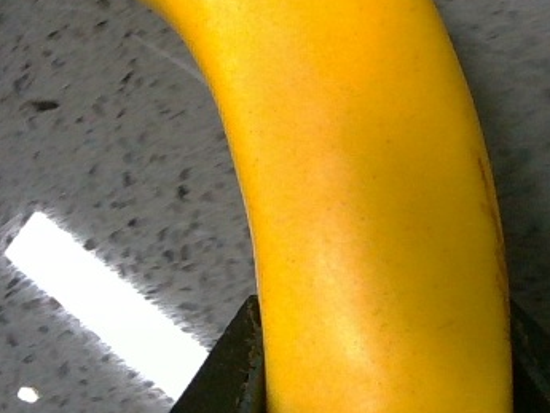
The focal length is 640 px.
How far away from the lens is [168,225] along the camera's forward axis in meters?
0.127

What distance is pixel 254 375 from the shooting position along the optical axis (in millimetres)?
82

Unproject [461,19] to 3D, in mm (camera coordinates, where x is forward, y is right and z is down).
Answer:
(128, 39, -39)

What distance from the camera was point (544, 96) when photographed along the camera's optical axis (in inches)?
4.85

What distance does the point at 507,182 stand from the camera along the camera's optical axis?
12.1 cm

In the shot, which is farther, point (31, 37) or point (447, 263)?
point (31, 37)

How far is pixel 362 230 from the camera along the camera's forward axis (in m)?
0.074

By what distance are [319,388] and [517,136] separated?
0.238ft

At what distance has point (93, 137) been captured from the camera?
131 mm

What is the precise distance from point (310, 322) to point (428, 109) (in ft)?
0.098

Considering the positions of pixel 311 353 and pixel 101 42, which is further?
pixel 101 42

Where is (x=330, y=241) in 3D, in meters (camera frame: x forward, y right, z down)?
(0.075, 0.007, 0.004)

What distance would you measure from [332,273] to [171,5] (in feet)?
0.148

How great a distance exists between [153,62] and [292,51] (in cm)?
6.2

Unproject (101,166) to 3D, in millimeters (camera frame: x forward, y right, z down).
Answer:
(130, -35, -8)

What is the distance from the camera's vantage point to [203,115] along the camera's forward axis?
13.0cm

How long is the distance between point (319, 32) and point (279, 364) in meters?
0.041

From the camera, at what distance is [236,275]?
12.4 centimetres

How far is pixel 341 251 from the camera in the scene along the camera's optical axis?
7.5 centimetres

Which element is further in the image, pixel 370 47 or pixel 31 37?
pixel 31 37
